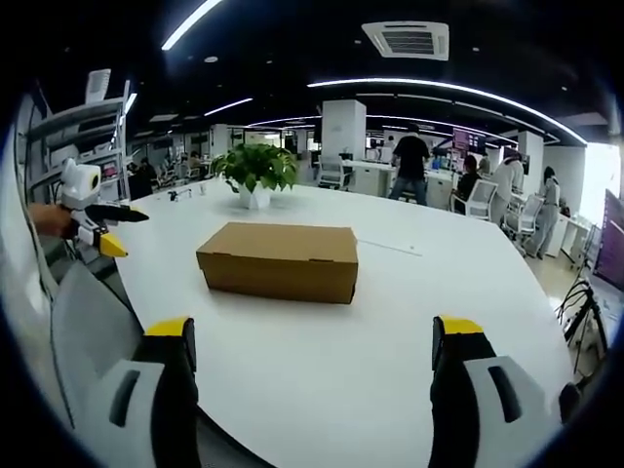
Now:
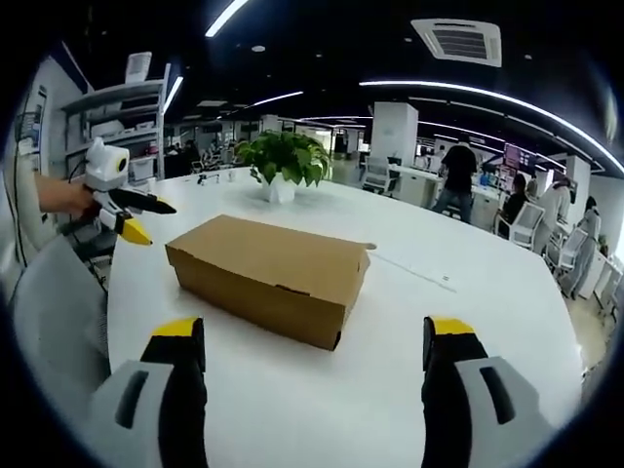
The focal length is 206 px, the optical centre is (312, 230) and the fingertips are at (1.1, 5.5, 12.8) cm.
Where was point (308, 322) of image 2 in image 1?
[330, 283]
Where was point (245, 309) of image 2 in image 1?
[269, 289]
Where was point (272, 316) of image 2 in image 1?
[295, 288]
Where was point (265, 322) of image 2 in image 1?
[288, 295]
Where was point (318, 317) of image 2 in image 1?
[337, 277]
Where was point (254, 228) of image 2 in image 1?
[261, 228]
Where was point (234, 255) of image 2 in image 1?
[263, 248]
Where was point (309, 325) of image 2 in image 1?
[330, 285]
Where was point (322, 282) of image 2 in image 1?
[333, 253]
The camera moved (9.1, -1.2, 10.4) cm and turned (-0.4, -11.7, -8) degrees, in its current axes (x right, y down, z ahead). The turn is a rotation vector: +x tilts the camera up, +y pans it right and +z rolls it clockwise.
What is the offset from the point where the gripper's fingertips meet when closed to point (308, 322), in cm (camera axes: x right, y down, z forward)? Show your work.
Match in image 1: (330, 283)
Lens distortion: small
Corrected for the turn = (330, 283) rotated by (0.4, 11.7, 8) degrees = (366, 288)
Shift in x = 366 - 308 = 58 px
Pixels from centre = 366 - 312 = 54 px
Depth = (focal length * move right - pixels from centre * move ahead) / shift = (206 * 9.1 - 54 * 10.4) / 58 = (1874.6 - 561.6) / 58 = 1313 / 58 = 22.6 cm
Right of the camera: about -0.5 cm
Down from the camera: about 10.8 cm
From the fingertips = (right, down, depth) - fingertips = (-0.5, 10.8, 22.6) - (1.1, 5.5, 12.8) = (-1.6, 5.3, 9.8) cm
Between the fingers? no
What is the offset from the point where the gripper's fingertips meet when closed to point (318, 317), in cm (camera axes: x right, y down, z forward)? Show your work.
Match in image 1: (337, 277)
Lens distortion: small
Corrected for the turn = (337, 277) rotated by (0.4, 11.7, 8) degrees = (374, 284)
Shift in x = 374 - 318 = 56 px
Pixels from centre = 374 - 312 = 62 px
Depth = (focal length * move right - pixels from centre * move ahead) / shift = (206 * 9.1 - 62 * 10.4) / 56 = (1874.6 - 644.8) / 56 = 1229.8 / 56 = 22.0 cm
Right of the camera: about 0.7 cm
Down from the camera: about 9.9 cm
From the fingertips = (right, down, depth) - fingertips = (0.7, 9.9, 22.0) - (1.1, 5.5, 12.8) = (-0.4, 4.4, 9.2) cm
Between the fingers? no
